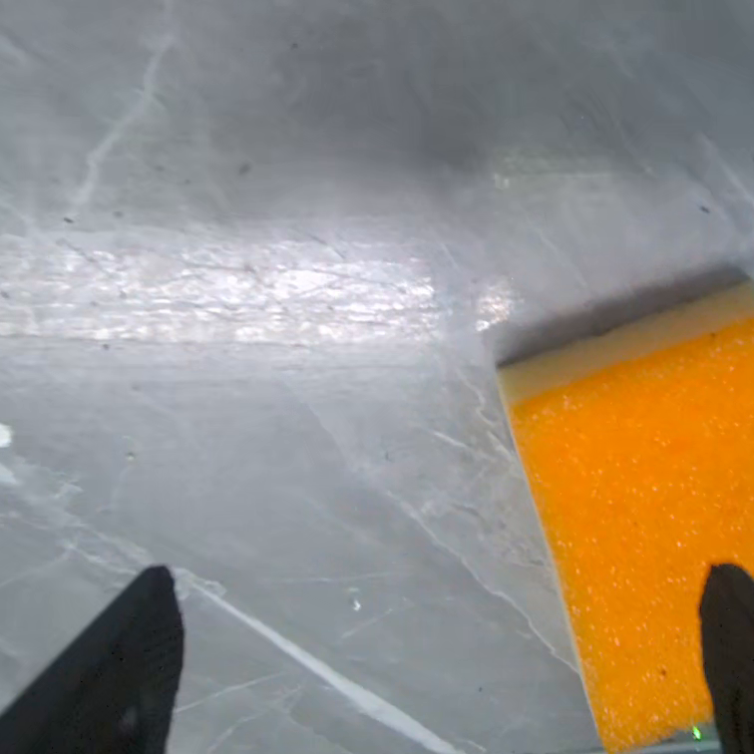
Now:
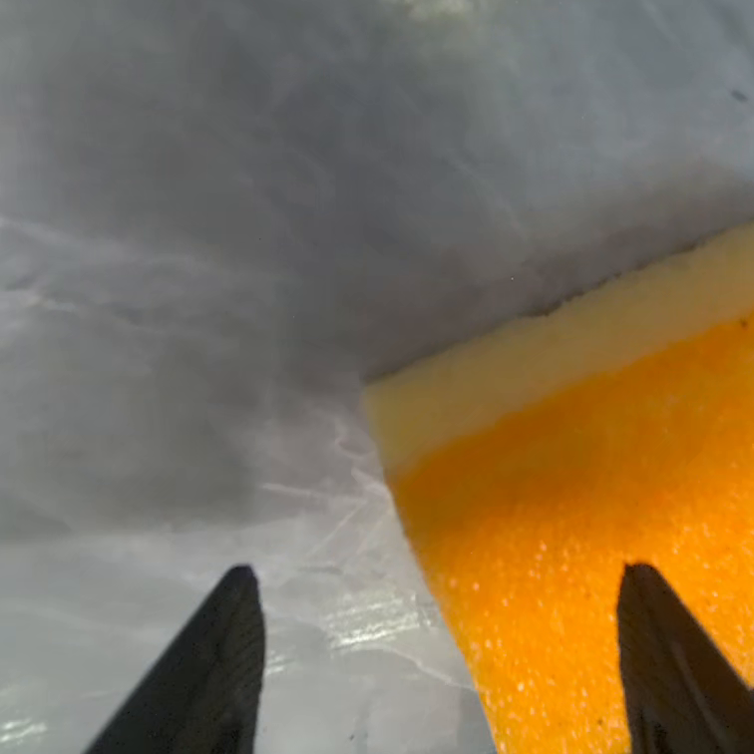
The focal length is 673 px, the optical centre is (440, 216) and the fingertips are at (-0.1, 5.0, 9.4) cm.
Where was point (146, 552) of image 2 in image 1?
[369, 469]
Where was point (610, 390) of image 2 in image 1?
[634, 368]
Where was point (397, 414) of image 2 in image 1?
[514, 383]
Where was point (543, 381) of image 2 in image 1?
[595, 364]
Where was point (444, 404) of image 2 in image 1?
[540, 376]
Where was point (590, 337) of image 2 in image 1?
[624, 343]
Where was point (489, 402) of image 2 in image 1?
[565, 374]
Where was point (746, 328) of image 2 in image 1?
[714, 337]
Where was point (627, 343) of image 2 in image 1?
[644, 345]
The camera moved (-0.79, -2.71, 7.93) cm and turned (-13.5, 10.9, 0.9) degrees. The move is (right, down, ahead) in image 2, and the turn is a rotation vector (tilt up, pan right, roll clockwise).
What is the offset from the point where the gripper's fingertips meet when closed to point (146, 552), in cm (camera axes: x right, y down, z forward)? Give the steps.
Match in image 1: (369, 469)
Lens distortion: small
With the camera's turn undone = (369, 469) rotated by (13.5, -10.9, -0.9) degrees = (246, 307)
Disparity in y = 307 - 552 = -245 px
Pixels from centre = 307 - 216 = 91 px
Depth = (focal length * move down - pixels from centre * move ahead) / disparity = (673 * (-2.71) - 91 * 7.93) / (-245) = (-1823.83 - 721.63) / (-245) = -2545.46 / (-245) = 10.4 cm
Right of the camera ~ -4.5 cm
Down from the camera ~ 4.9 cm
From the fingertips = (right, down, depth) - fingertips = (-4.5, 4.9, 10.4) - (-0.1, 5.0, 9.4) = (-4.4, -0.1, 1.0) cm
Between the fingers? maybe
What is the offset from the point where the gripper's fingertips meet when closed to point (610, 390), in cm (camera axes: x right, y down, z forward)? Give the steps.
Match in image 1: (634, 368)
Lens distortion: small
With the camera's turn undone = (634, 368) rotated by (13.5, -10.9, -0.9) degrees = (499, 202)
Disparity in y = 202 - 390 = -188 px
Pixels from centre = 202 - 216 = -14 px
Depth = (focal length * move down - pixels from centre * move ahead) / disparity = (673 * (-2.71) - (-14) * 7.93) / (-188) = (-1823.83 - (-111.02)) / (-188) = -1712.81 / (-188) = 9.1 cm
Right of the camera ~ 2.3 cm
Down from the camera ~ 2.2 cm
From the fingertips = (right, down, depth) - fingertips = (2.3, 2.2, 9.1) - (-0.1, 5.0, 9.4) = (2.4, -2.8, -0.3) cm
Between the fingers? no
